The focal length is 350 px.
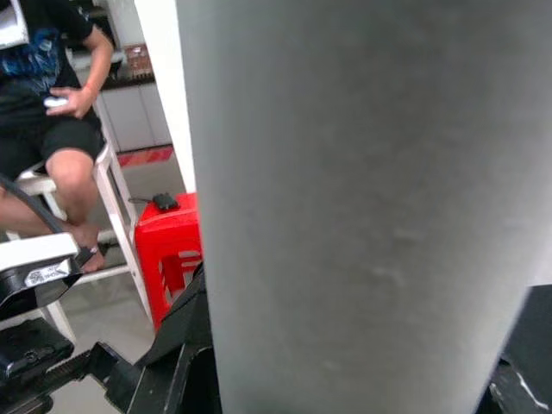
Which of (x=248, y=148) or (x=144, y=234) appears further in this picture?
(x=144, y=234)

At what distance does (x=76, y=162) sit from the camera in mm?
938

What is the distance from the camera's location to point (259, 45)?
4.1cm

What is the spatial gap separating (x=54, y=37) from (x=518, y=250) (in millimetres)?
1203

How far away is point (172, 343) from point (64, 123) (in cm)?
111.5

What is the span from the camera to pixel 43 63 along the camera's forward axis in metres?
0.939

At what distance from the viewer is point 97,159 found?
100.4 centimetres

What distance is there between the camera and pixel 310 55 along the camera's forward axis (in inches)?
1.56

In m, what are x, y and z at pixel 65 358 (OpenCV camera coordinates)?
(-0.118, 0.085, 0.191)

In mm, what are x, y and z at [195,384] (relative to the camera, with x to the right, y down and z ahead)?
(-15, 32, 62)

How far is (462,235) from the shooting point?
4.5 centimetres

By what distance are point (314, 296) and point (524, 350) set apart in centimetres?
5.1

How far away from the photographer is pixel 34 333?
18.1 cm

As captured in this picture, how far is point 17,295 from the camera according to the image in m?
0.159

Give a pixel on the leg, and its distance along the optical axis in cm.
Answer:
(370, 207), 4.4 cm

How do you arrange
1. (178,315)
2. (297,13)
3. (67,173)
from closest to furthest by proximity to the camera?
(297,13) → (178,315) → (67,173)

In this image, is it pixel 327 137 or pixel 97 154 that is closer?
pixel 327 137

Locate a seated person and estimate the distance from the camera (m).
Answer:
(52, 111), 0.958 m
